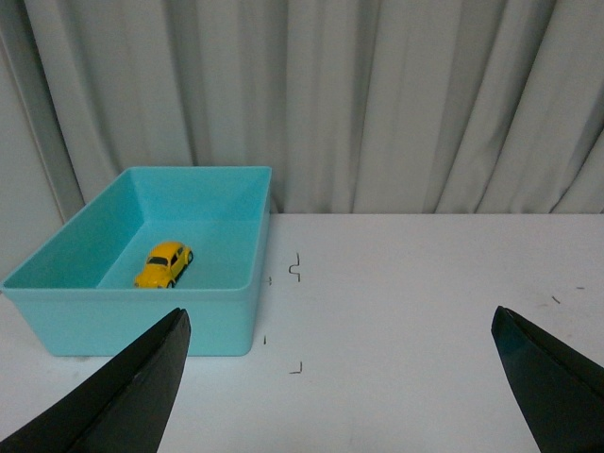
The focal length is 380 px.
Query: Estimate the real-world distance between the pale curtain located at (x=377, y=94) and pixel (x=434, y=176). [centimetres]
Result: It's about 17.8 centimetres.
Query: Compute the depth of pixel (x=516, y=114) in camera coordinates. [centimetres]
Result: Depth: 56.9 centimetres.
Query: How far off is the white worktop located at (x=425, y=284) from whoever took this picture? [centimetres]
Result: Estimated at 52.1 centimetres.
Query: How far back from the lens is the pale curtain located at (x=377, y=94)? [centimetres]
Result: Roughly 54.0 centimetres from the viewpoint.
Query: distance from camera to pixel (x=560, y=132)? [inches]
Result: Around 22.5 inches.
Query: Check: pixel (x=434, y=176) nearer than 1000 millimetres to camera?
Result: Yes
